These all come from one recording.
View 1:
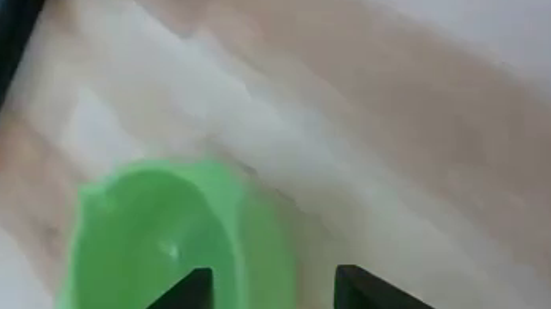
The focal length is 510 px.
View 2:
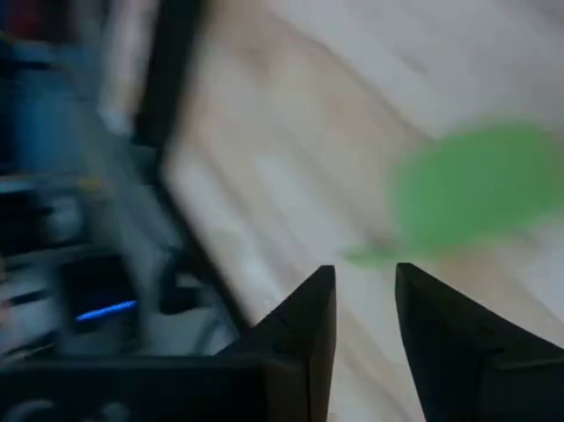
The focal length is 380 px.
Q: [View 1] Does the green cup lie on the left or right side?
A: left
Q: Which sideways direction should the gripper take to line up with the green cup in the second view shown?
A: right
